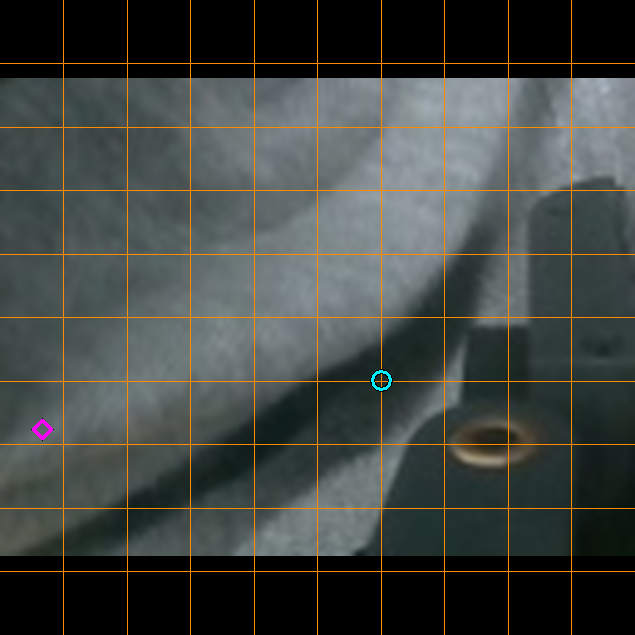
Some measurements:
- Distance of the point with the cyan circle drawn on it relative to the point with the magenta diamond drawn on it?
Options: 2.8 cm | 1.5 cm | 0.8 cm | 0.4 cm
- 2.8 cm
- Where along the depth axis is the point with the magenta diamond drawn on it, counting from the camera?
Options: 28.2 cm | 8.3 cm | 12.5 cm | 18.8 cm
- 8.3 cm
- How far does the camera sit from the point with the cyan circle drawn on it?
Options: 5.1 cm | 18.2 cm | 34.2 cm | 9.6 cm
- 9.6 cm
